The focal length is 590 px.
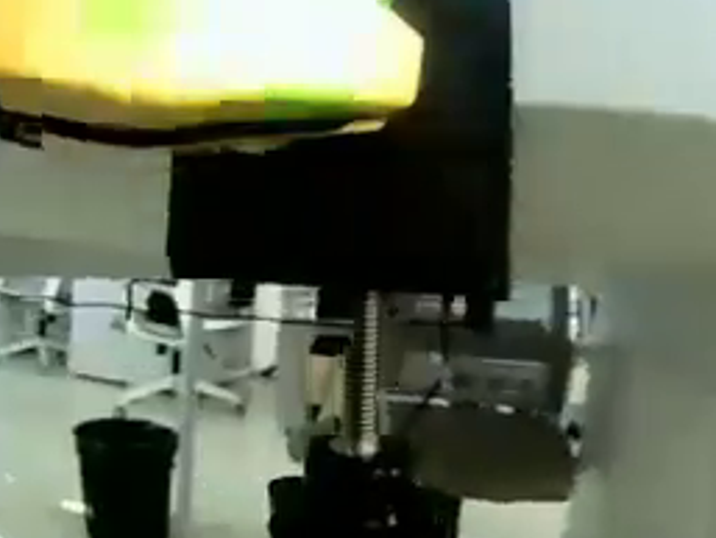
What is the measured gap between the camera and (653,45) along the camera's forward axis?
0.069 metres

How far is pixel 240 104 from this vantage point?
2.07 inches

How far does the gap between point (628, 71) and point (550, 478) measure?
0.920m

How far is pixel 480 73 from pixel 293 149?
0.026 m

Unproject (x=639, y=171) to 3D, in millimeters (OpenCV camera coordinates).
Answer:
(53, -19, 100)

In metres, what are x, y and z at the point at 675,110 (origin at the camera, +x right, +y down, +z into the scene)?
(0.042, -0.022, 0.068)

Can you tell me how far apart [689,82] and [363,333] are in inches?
2.56

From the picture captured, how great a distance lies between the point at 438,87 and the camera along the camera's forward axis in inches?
2.84

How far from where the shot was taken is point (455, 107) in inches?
2.83

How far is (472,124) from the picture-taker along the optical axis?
0.072 m

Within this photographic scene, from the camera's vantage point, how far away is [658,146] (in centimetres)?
8.3

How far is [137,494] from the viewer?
1247 mm

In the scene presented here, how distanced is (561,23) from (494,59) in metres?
0.012

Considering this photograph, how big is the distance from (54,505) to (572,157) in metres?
1.702

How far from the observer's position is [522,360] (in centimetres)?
125.8

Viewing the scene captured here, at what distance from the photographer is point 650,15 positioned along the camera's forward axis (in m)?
0.069

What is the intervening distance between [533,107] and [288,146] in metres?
0.033

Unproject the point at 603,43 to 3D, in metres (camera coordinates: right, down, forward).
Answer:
(0.033, -0.031, 0.070)
